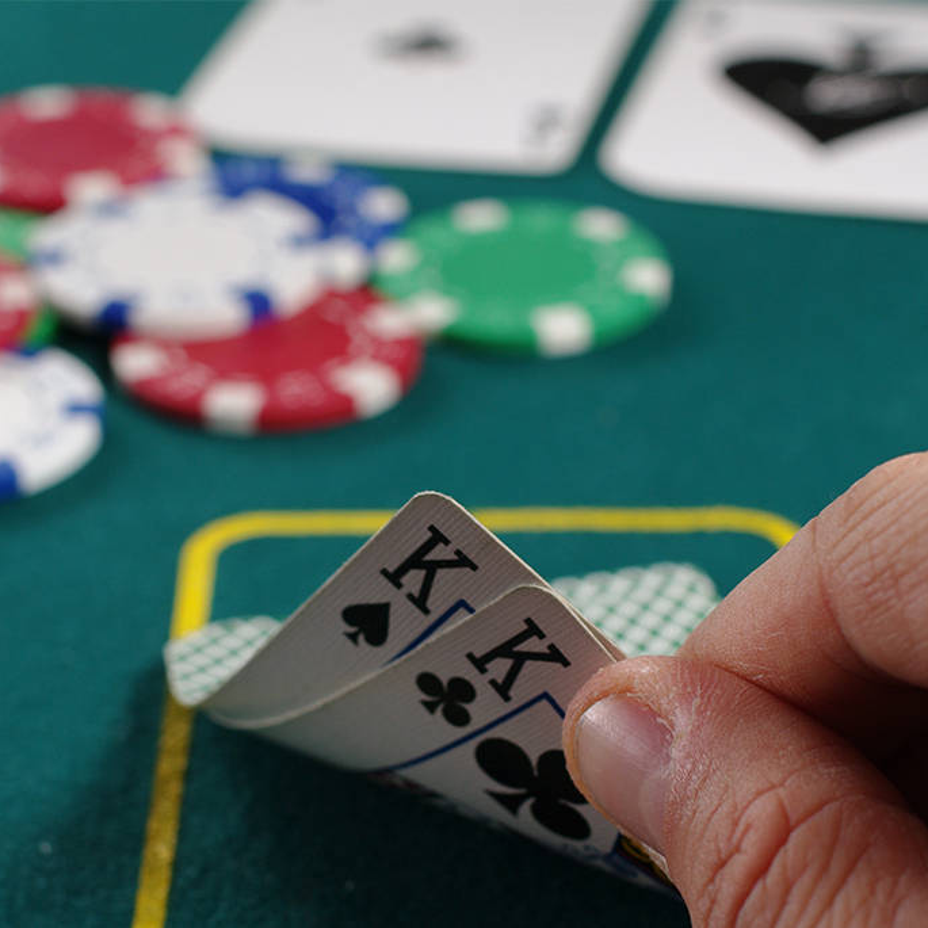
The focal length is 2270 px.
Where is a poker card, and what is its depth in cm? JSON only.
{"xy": [478, 724], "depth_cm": 21.1}
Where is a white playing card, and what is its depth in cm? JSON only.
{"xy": [592, 596], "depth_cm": 24.3}
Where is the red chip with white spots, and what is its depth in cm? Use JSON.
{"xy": [279, 367], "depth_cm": 30.0}
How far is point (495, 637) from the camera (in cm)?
20.2
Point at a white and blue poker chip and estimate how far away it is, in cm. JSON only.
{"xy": [190, 260], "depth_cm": 31.6}
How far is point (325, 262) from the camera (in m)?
0.319
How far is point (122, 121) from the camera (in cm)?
36.4
